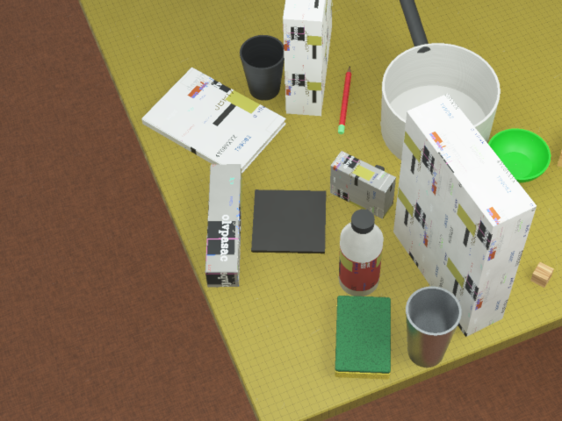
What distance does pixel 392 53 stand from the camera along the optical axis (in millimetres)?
1771

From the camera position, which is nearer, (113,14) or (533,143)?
(533,143)

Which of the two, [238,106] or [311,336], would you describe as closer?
[311,336]

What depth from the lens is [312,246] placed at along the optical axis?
5.146 feet

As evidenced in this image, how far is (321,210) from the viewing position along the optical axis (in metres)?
1.601

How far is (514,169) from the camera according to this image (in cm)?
163.5

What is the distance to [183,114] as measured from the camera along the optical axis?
1.696 m

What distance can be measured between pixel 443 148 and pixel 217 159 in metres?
0.437

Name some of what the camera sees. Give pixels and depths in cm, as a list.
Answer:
- cube (542, 274): 151.5 cm

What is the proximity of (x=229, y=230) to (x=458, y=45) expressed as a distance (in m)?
0.517

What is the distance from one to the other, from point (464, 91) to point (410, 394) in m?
0.751

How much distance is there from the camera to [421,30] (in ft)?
5.460

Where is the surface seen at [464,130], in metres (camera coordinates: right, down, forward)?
(0.222, -0.097, 1.335)

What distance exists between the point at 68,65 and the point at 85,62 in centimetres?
4.1

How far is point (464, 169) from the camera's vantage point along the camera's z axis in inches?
51.28

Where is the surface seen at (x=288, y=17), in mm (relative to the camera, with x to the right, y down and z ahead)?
(10, -268, 1533)

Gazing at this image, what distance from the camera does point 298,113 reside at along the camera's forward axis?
5.593 feet

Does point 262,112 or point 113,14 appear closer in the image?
point 262,112
